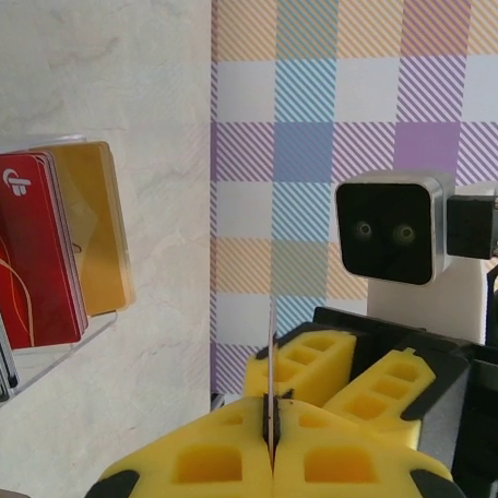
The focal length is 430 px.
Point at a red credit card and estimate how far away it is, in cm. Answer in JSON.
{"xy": [22, 246], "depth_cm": 17.7}
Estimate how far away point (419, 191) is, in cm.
15.3
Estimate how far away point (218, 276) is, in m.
0.70
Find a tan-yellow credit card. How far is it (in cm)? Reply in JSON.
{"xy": [83, 164], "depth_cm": 19.4}
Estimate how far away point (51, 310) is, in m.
0.19
